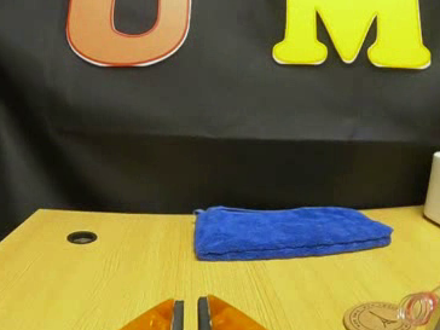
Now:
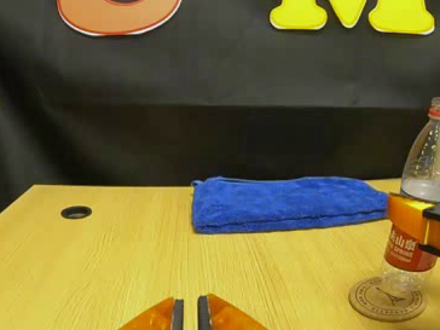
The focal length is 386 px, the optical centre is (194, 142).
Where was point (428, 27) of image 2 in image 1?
[425, 61]
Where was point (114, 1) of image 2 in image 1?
[122, 32]
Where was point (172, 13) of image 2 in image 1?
[178, 47]
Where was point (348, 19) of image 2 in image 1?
[348, 55]
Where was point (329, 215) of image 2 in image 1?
[326, 244]
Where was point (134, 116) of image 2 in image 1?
[139, 145]
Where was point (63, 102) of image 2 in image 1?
[70, 128]
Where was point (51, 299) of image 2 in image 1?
[61, 320]
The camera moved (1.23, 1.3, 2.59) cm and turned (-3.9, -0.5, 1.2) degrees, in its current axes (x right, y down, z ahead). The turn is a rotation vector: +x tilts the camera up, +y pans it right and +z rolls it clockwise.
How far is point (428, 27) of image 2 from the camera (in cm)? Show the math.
In image 1: (425, 61)
Lens distortion: too large to triangulate
Estimated depth ≈ 64.0 cm
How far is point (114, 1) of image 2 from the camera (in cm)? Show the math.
In image 1: (122, 32)
Lens distortion: too large to triangulate
Estimated depth ≈ 71.2 cm
